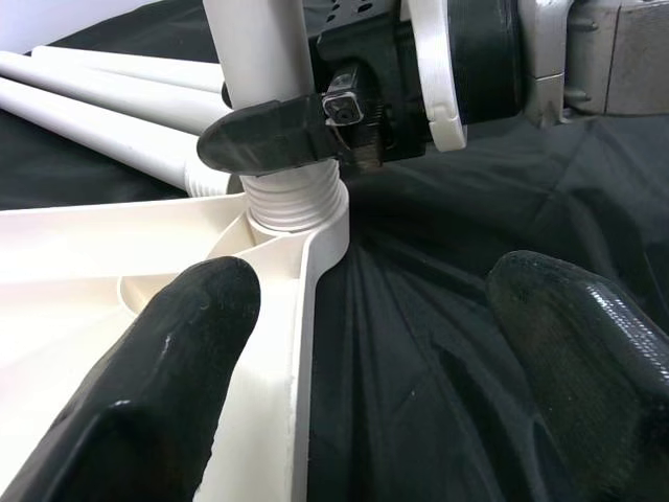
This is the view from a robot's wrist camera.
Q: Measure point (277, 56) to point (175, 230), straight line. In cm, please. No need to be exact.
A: 11
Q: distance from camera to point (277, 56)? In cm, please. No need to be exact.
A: 15
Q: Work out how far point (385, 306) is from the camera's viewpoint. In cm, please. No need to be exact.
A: 19
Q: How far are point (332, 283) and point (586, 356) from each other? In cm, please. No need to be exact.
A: 14
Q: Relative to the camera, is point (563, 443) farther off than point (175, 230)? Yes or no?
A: No
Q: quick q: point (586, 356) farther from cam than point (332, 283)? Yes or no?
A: No
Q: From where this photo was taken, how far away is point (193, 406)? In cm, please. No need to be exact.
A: 6
